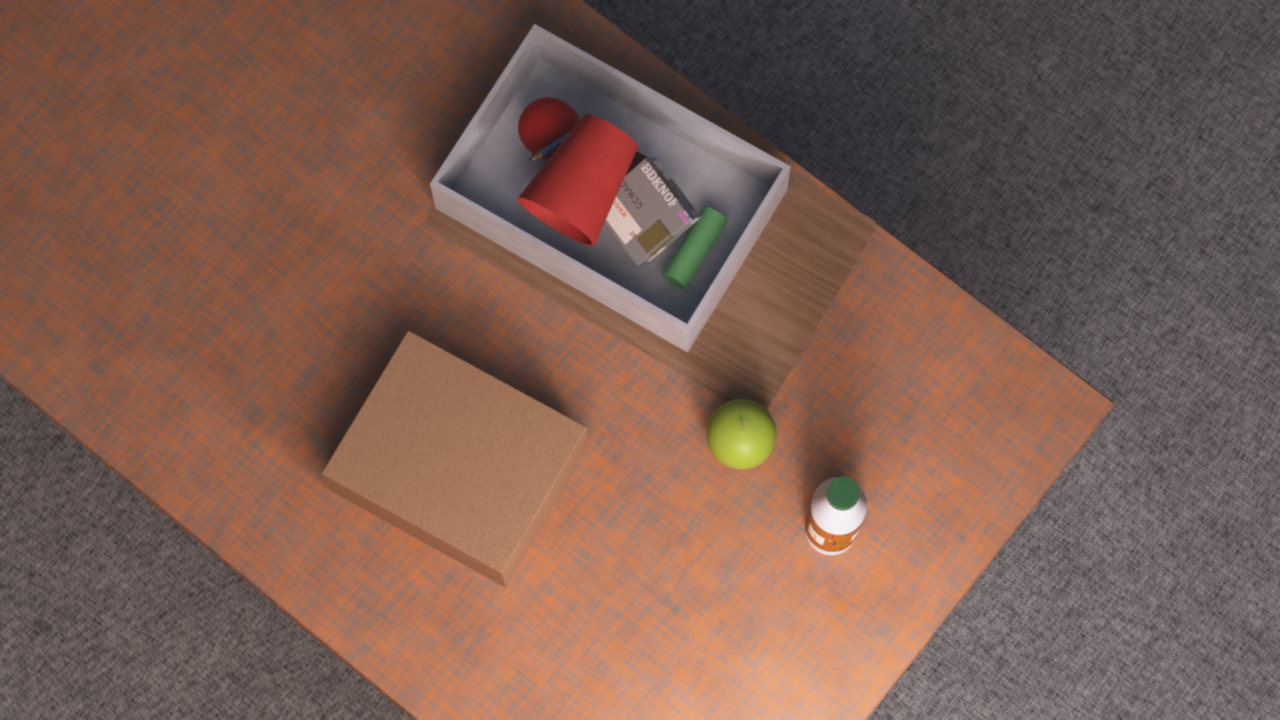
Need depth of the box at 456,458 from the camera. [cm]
254 cm from the camera.
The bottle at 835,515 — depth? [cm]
It's about 247 cm away.
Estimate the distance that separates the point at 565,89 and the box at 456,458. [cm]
I'd say 43 cm.
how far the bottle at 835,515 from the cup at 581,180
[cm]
I get 41 cm.
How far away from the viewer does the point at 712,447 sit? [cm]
Somewhere near 258 cm.
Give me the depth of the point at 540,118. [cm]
265 cm.
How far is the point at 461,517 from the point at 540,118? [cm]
Just about 42 cm.
